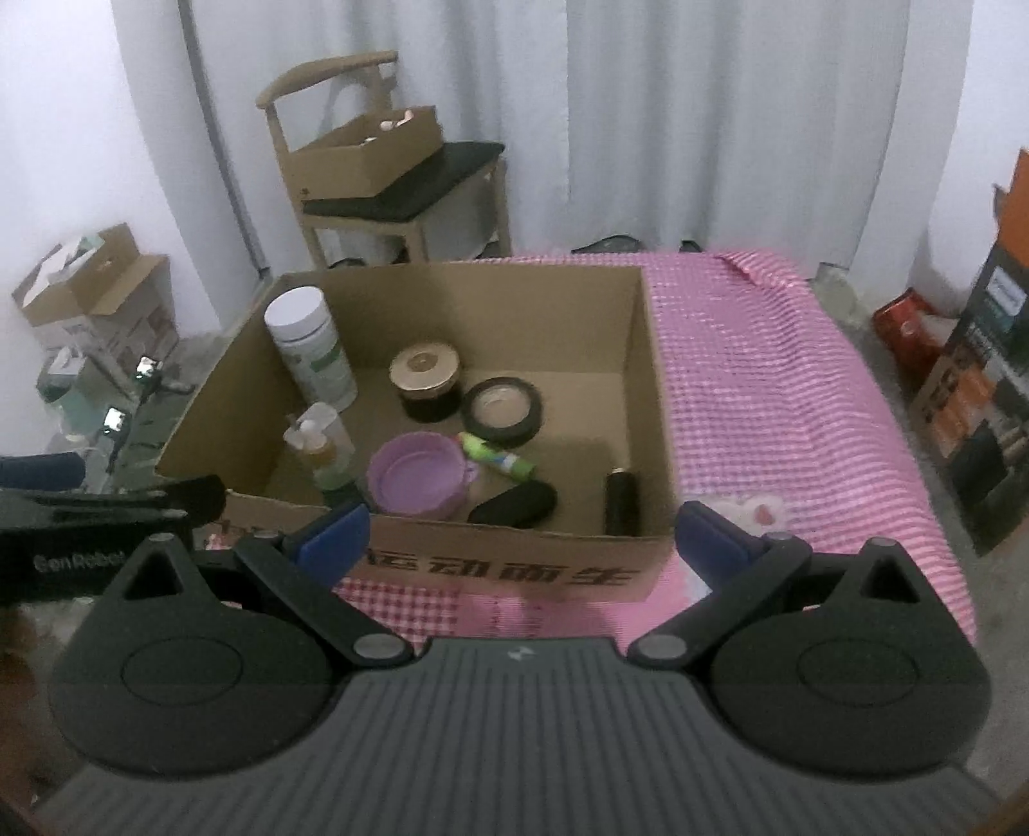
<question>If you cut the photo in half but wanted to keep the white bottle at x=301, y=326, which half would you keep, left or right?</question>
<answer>left</answer>
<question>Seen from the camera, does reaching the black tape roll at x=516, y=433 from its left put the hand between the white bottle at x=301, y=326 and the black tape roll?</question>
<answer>yes</answer>
